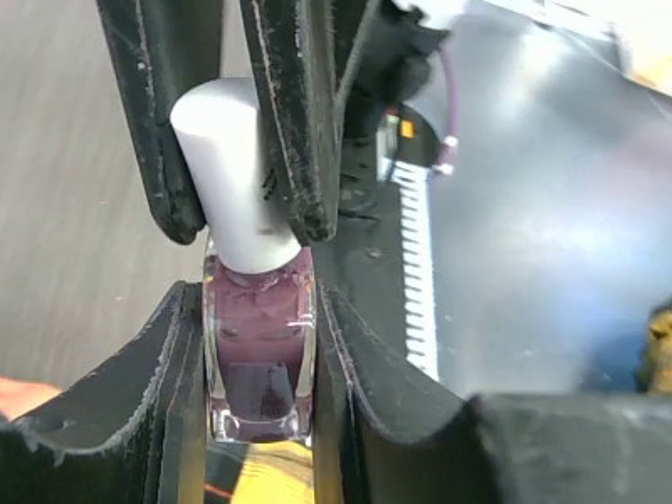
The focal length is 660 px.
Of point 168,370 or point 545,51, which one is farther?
point 545,51

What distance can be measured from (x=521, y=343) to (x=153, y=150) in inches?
19.13

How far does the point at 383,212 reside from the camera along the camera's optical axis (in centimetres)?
55.6

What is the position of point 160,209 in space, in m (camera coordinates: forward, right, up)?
(0.105, -0.028, 0.007)

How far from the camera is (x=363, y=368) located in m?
0.094

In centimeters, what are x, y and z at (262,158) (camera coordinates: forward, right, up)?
(10.4, -1.2, 1.5)

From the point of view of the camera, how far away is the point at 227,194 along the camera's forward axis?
10.5 cm

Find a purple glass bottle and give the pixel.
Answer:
(257, 362)

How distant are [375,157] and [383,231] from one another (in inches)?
2.76

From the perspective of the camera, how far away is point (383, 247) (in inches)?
21.18

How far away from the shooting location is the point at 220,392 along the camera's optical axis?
85mm

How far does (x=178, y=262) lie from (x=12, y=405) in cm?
15.1

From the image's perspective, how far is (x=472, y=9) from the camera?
2.483 feet

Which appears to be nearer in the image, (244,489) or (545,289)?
(244,489)

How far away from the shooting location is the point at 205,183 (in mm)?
104

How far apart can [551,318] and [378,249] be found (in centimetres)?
15.9

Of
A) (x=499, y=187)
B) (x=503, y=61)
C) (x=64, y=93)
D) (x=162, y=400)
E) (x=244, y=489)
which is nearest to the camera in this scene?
(x=162, y=400)

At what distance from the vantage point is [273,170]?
106mm
